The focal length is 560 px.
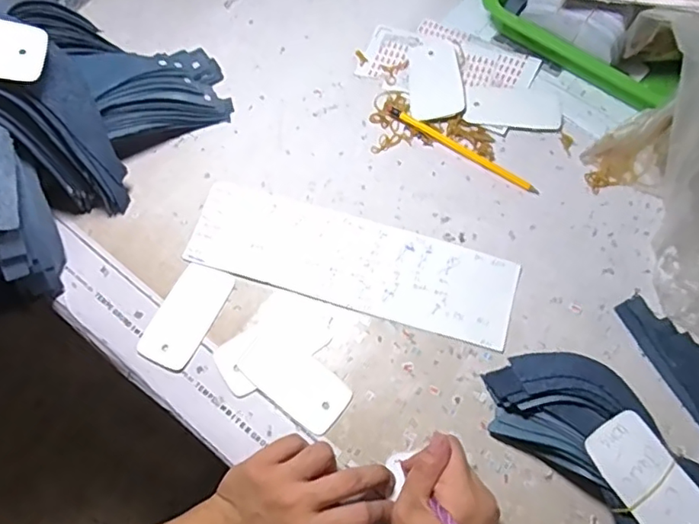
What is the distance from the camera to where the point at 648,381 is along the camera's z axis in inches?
19.93

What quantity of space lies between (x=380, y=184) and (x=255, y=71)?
0.21 metres

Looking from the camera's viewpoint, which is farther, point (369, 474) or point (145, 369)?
point (145, 369)

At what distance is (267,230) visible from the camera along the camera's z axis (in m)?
0.57

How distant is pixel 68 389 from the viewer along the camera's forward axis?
1384mm

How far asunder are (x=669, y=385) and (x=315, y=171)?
0.39 metres

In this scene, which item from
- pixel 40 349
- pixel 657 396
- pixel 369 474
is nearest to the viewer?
pixel 369 474

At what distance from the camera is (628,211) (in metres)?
0.57

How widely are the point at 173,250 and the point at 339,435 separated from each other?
9.59 inches

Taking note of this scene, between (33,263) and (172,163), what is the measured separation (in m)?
0.18

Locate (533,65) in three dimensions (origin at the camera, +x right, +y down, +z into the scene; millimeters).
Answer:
(207, -221, 634)

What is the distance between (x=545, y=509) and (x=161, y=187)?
0.48 m

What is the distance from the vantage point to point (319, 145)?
608 mm

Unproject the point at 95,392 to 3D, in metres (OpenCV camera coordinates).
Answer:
(-0.628, 0.323, 1.391)

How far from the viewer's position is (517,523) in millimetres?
468

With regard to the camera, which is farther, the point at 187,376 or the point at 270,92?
the point at 270,92

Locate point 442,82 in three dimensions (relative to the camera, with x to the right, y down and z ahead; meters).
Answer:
(0.103, -0.199, 0.625)

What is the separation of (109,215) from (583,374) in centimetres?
47.9

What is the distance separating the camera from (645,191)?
0.58 metres

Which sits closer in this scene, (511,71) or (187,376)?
(187,376)

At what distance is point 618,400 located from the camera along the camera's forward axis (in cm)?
44.9

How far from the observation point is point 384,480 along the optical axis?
457 mm

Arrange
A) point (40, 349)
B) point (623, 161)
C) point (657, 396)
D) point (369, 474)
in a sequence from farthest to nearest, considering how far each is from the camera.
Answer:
1. point (40, 349)
2. point (623, 161)
3. point (657, 396)
4. point (369, 474)
